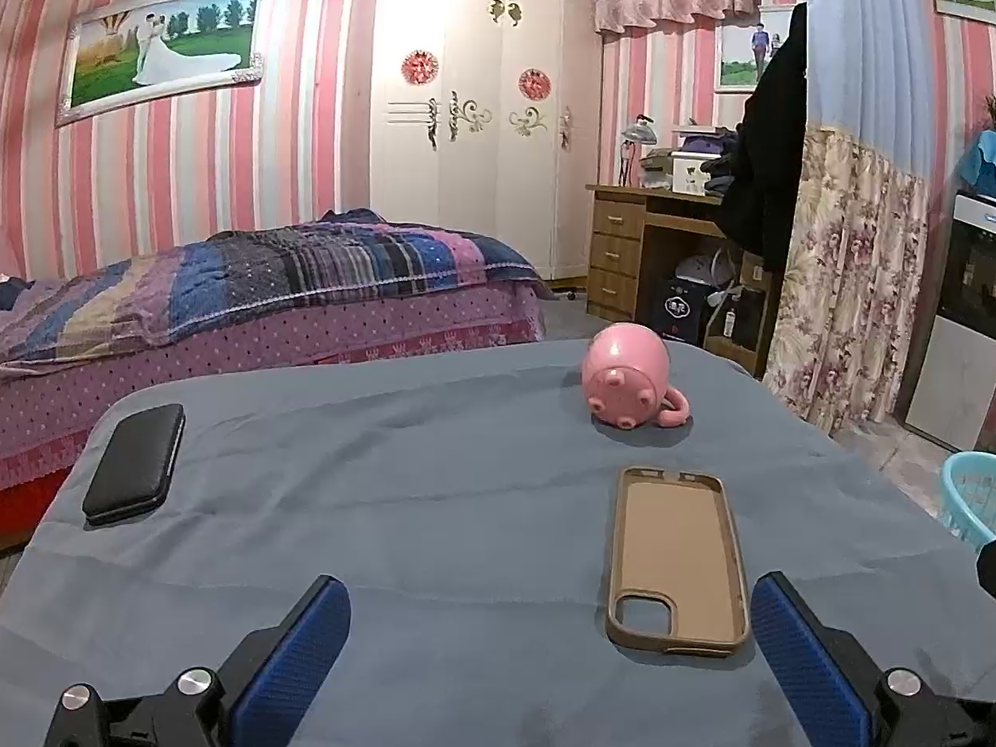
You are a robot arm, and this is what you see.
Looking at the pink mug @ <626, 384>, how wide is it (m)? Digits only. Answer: 0.077
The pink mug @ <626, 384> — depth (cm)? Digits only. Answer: 39.2
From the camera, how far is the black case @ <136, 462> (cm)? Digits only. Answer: 29.6
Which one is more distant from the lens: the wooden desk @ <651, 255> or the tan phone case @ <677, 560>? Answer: wooden desk
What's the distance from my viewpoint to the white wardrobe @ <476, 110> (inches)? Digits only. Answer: 91.6
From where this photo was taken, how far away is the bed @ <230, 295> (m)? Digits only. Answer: 0.941
